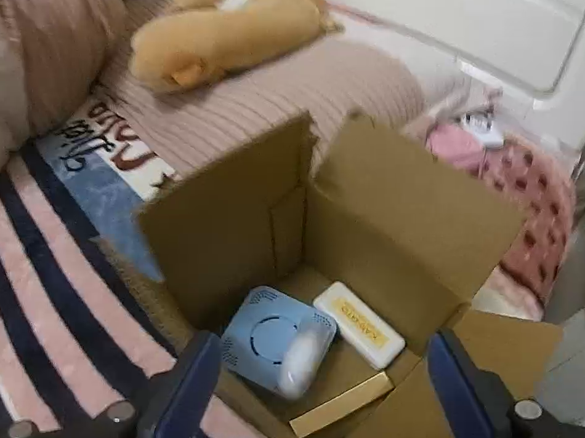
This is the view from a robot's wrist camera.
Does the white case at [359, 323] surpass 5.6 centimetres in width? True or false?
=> False
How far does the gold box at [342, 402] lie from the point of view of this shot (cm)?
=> 27.6 centimetres
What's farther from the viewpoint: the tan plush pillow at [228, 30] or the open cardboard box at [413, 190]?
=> The tan plush pillow
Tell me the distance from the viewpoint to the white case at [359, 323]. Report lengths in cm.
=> 31.5 centimetres
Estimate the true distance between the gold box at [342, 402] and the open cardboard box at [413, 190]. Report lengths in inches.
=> 6.7 inches
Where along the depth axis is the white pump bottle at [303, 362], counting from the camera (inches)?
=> 11.0 inches
